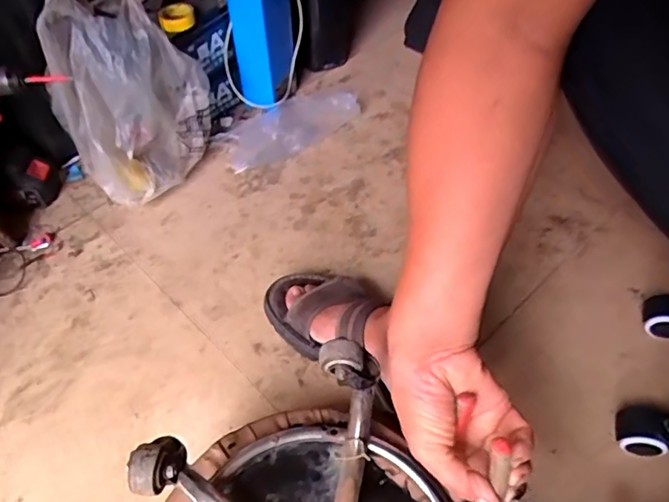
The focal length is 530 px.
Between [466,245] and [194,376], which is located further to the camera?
[194,376]

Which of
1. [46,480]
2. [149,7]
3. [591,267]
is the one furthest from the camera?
[149,7]

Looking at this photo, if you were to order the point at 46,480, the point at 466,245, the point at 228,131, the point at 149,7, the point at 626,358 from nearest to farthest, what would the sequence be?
1. the point at 466,245
2. the point at 46,480
3. the point at 626,358
4. the point at 149,7
5. the point at 228,131

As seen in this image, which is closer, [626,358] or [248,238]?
[626,358]

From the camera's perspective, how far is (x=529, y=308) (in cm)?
75.4

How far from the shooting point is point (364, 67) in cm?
117.1

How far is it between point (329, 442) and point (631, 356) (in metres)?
0.426

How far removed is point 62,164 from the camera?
3.079 feet

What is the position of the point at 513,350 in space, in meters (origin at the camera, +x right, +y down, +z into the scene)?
(0.236, 0.133, 0.710)

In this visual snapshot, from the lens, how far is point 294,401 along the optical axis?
67.0cm

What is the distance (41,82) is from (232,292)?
0.406 metres

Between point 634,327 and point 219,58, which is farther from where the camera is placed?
point 219,58

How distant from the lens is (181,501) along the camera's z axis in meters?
0.510

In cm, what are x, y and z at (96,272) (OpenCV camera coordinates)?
(-36.5, 3.3, 80.5)

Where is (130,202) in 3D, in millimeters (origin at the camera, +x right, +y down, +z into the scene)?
(-337, -80, 874)

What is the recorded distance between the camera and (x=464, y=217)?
0.372 meters

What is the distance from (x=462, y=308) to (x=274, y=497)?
29.0 centimetres

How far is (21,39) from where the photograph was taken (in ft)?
2.535

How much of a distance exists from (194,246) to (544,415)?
554mm

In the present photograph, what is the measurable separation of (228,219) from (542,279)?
0.491 metres

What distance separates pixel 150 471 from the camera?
39.0cm

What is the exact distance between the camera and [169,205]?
2.887 ft

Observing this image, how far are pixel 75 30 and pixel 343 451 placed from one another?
676mm
